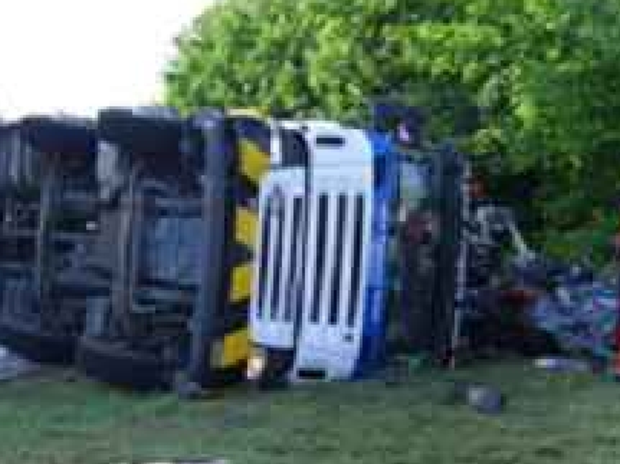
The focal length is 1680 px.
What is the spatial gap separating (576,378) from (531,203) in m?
12.8

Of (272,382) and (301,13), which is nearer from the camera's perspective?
(272,382)

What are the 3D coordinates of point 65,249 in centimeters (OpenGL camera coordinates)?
(-201, -14, -1379)

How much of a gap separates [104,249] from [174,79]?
35779 mm

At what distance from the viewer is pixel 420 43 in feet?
79.6

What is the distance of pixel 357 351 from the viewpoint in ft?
41.0

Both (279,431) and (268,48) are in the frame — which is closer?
(279,431)

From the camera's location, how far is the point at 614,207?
19011 mm

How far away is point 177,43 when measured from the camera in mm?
50721

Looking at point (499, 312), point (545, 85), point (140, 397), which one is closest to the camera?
point (140, 397)

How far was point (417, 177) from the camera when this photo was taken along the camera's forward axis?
13.2 metres

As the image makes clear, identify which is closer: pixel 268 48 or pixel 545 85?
pixel 545 85

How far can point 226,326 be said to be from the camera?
1188 cm

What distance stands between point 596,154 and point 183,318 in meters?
7.67

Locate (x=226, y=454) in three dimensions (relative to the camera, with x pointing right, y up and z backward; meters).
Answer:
(-0.47, -1.24, -9.37)

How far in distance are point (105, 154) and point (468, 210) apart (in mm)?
2954

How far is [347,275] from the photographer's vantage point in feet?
40.3

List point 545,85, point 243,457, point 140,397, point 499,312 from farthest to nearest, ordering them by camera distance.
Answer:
point 545,85
point 499,312
point 140,397
point 243,457

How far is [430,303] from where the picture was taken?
1349 centimetres

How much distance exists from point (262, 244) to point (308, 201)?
516mm

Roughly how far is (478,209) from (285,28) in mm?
24009

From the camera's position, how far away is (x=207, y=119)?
11969 millimetres

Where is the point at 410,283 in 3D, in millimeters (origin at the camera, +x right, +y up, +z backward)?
(789, -406, -13191)
